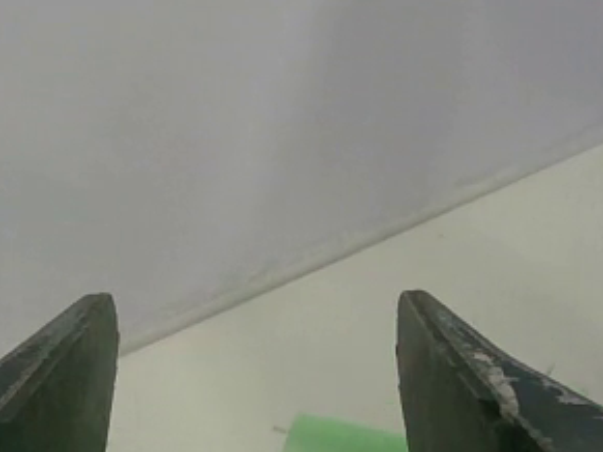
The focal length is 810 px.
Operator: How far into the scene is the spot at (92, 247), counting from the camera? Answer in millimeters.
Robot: Maybe 628 millimeters.
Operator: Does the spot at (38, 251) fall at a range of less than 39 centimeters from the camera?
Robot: Nope.
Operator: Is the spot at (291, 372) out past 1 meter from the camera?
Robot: Nope.
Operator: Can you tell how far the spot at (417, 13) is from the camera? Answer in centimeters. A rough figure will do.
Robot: The depth is 65 centimeters.
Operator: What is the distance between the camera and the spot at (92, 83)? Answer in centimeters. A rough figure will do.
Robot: Estimated at 55 centimeters.
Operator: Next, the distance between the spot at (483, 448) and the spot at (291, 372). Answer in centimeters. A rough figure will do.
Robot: It comes to 59 centimeters.
